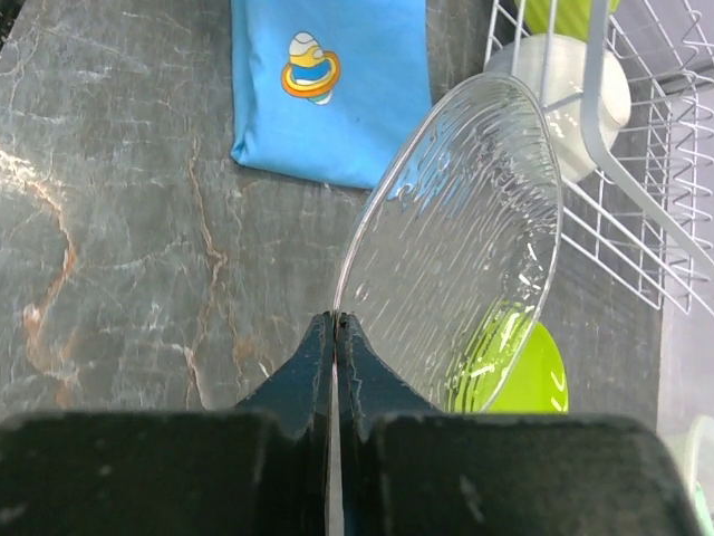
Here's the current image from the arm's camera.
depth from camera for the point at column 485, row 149 19.4 cm
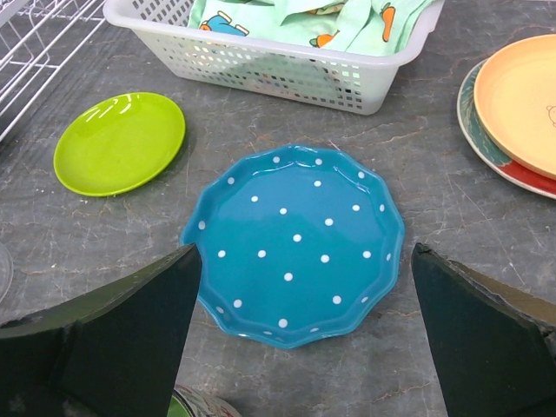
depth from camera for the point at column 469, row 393 9.3 cm
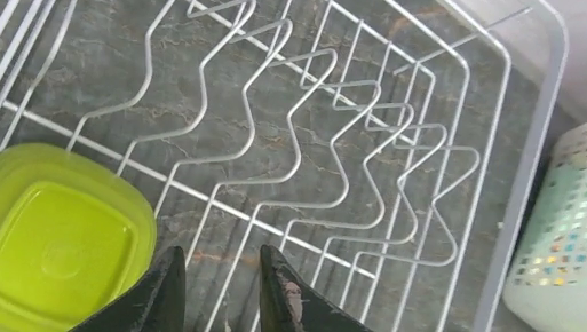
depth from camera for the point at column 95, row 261 21.8 cm
